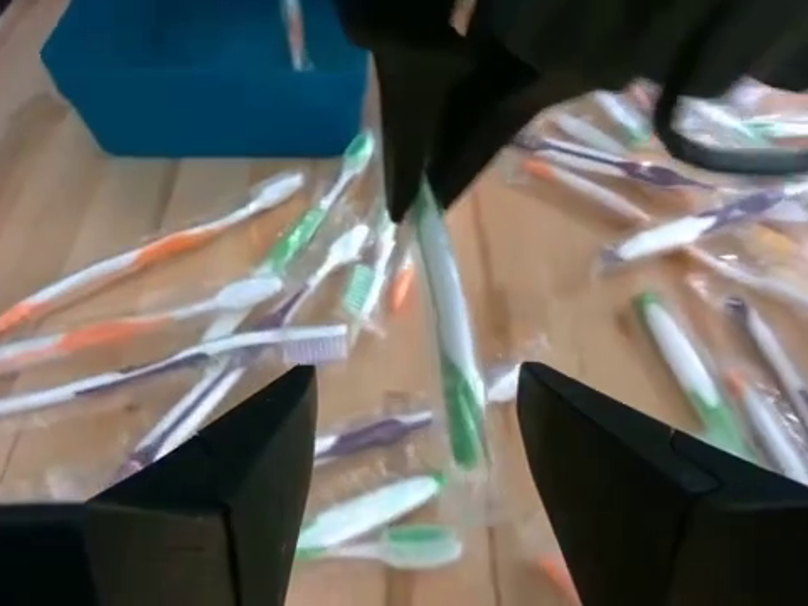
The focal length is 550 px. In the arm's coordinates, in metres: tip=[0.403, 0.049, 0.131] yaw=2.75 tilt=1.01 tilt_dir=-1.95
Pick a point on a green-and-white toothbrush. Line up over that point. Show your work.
Green-and-white toothbrush: pixel (416, 546)
Where the gripper would land: (410, 546)
Offset right in the picture ≈ 0.003 m
Offset up in the picture ≈ 0.000 m
Picture right, in the arm's axes = (cos(yaw), sin(yaw)) = (cos(2.75), sin(2.75)) = (-0.924, 0.382)
Picture up, in the arm's axes = (-sin(yaw), cos(yaw)) = (-0.382, -0.924)
Move = offset right × picture right + offset up × picture up = 0.003 × (-0.924, 0.382) + 0.000 × (-0.382, -0.924) = (-0.003, 0.001) m
Target = tip + move = (0.403, 0.049) + (-0.003, 0.001) = (0.400, 0.050) m
Length of the move = √((-0.003)² + 0.001²) = 0.003 m
Lined up before the move (within 0.02 m)? 0.003 < 0.02, so yes
